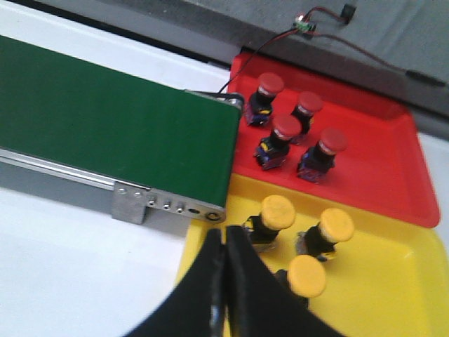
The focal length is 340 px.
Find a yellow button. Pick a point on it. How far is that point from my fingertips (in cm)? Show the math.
Where the fingertips would meet: pixel (230, 255), depth ≈ 11.7 cm
Yellow button: pixel (335, 222), depth ≈ 36.1 cm
Ahead = object depth − fingertip depth = 36.1 − 11.7 = 24.4 cm
Right of the fingertips ≈ 11.5 cm
Down from the fingertips ≈ 3.3 cm
Distance = √(ahead² + right² + down²) = √(24.4² + 11.5² + 3.3²) = 27.2 cm
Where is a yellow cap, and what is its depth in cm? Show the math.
Position in the image: (306, 273)
Opposite edges: (306, 255), (306, 297)
Size in the image = 297 − 255 = 42 px
True size ≈ 3.7 cm
Depth = focal length × true size / size in the image = 340 × 3.7 / 42 = 30.0 cm
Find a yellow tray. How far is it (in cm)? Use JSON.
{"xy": [387, 289], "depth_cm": 41.7}
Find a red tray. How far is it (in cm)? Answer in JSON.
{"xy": [379, 175], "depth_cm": 53.5}
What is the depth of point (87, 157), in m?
0.334
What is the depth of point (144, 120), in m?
0.383
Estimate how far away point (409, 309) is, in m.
0.409
